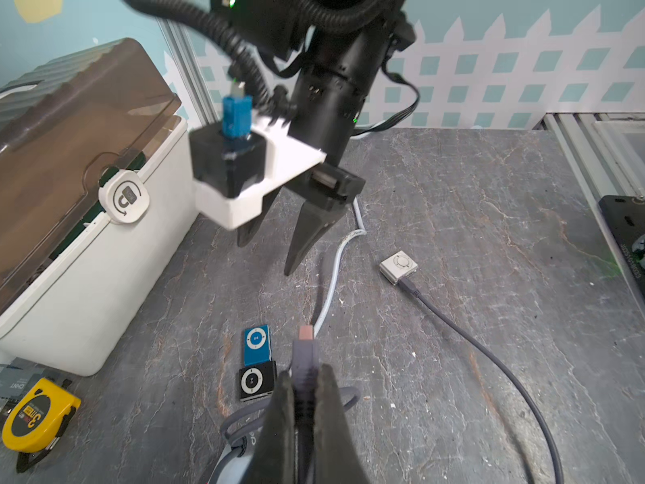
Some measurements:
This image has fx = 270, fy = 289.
Pixel 242,150 — depth? Answer in a sentence.
That's 124 millimetres.
Out of pixel 340,210 and pixel 447,294, which is closer in? Answer in a sentence.
It looks like pixel 340,210 is nearer.
Need to know how much deeper pixel 553,270 is than pixel 45,380. Tell me briefly.
Roughly 64 millimetres farther from the camera.
How far off is pixel 16,318 from whoever took this picture? Tell me briefly.
209 millimetres, roughly.
